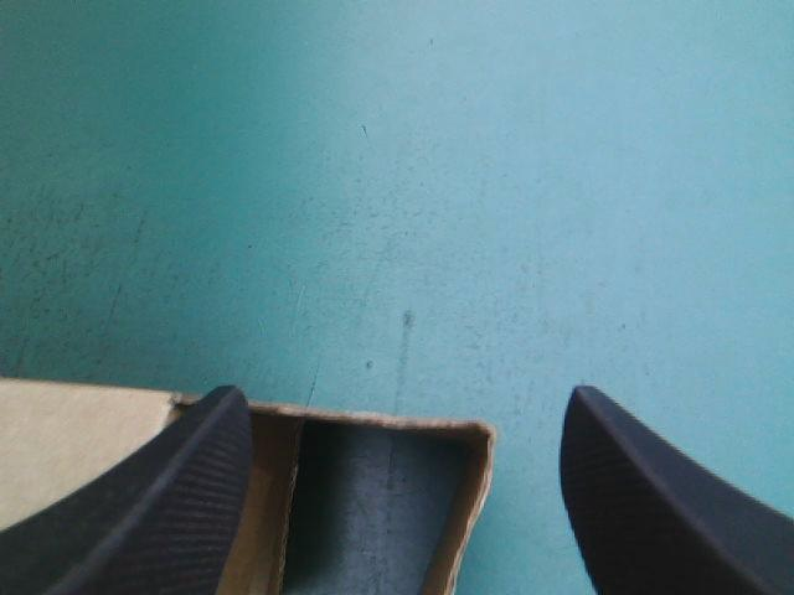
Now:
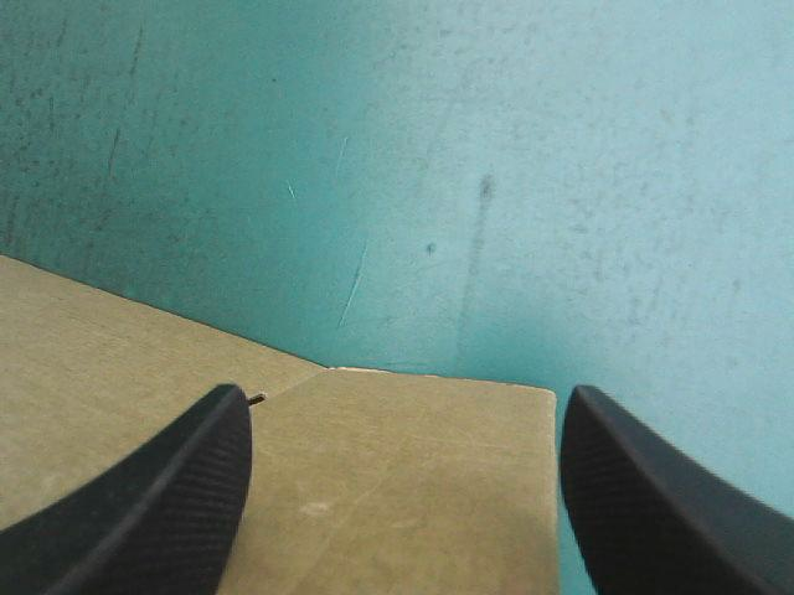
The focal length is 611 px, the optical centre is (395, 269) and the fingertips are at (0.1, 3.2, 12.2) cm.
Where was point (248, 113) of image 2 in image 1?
[228, 270]
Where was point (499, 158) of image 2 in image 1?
[415, 298]
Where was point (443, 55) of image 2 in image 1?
[373, 229]
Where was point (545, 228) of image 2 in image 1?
[450, 347]
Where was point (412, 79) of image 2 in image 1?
[352, 246]
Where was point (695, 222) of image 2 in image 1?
[550, 339]
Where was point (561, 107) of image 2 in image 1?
[455, 263]
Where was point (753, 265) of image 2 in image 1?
[592, 368]
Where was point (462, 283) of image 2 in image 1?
[393, 390]
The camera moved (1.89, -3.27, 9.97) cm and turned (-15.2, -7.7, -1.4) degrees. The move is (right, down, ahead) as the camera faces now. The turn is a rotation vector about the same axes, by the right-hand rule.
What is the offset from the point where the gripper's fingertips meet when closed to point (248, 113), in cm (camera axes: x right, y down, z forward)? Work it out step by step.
In image 1: (228, 270)
Lens distortion: small
With the camera's turn undone = (228, 270) rotated by (15.2, 7.7, 1.4) degrees = (312, 103)
Shift in x = 312 - 248 = 64 px
Pixels from centre = 312 - 395 = -83 px
Depth = (focal length · move right - pixels from centre · move ahead) / shift = (611 · 1.89 - (-83) · 9.97) / 64 = (1154.79 - (-827.51)) / 64 = 1982.3 / 64 = 31.0 cm
Right of the camera = (x - centre x) · depth / focal length = (248 - 395) · 31.0 / 611 = -7.5 cm
Down from the camera = (y - centre y) · depth / focal length = (113 - 269) · 31.0 / 611 = -7.9 cm
Offset = (right, down, depth) - fingertips = (-7.5, -7.9, 31.0) - (0.1, 3.2, 12.2) = (-7.6, -11.1, 18.8) cm
Is that point where the fingertips would close? no
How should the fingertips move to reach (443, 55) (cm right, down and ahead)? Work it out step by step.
In image 1: (373, 229)
Lens distortion: small
With the camera's turn undone = (373, 229) rotated by (15.2, 7.7, 1.4) degrees = (460, 59)
Shift in x = 460 - 443 = 17 px
Pixels from centre = 460 - 395 = 65 px
Depth = (focal length · move right - pixels from centre · move ahead) / shift = (611 · 1.89 - 65 · 9.97) / 17 = (1154.79 - 648.05) / 17 = 506.74 / 17 = 29.8 cm
Right of the camera = (x - centre x) · depth / focal length = (443 - 395) · 29.8 / 611 = 2.3 cm
Down from the camera = (y - centre y) · depth / focal length = (55 - 269) · 29.8 / 611 = -10.4 cm
Offset = (right, down, depth) - fingertips = (2.3, -10.4, 29.8) - (0.1, 3.2, 12.2) = (2.2, -13.6, 17.6) cm
Is that point where the fingertips would close? no
